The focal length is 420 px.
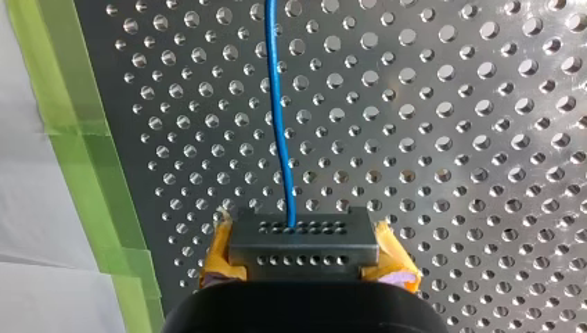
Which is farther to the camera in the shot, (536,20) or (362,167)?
(362,167)

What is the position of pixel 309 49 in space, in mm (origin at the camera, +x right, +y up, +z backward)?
(8, 72, -234)

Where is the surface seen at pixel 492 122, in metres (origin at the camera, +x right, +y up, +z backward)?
(0.108, 0.030, -0.230)

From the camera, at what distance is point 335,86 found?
0.241 metres

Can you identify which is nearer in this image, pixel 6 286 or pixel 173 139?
pixel 173 139

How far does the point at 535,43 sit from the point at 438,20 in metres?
0.049

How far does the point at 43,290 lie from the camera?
372mm

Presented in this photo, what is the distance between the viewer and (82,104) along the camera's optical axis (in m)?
0.280

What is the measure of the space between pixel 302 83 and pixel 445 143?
0.296 feet

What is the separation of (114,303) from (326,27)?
0.288 meters

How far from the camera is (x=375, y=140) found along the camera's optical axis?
0.250m

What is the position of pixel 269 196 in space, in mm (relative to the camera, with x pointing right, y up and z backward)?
(-17, -12, -279)

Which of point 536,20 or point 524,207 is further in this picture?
point 524,207

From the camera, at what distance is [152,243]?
0.319 metres

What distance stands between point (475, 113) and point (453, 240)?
0.273ft

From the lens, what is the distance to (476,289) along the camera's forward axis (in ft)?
0.909

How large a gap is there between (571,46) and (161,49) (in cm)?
22.3

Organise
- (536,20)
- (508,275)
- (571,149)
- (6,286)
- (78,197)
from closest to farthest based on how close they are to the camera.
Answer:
1. (536,20)
2. (571,149)
3. (508,275)
4. (78,197)
5. (6,286)

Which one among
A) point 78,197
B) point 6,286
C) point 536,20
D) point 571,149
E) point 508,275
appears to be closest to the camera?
point 536,20

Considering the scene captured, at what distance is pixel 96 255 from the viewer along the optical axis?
0.338 metres

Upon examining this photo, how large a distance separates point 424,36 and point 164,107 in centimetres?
16.3

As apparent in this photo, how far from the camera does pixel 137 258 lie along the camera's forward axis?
33.0 cm

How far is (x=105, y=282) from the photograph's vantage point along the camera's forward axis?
0.350 meters
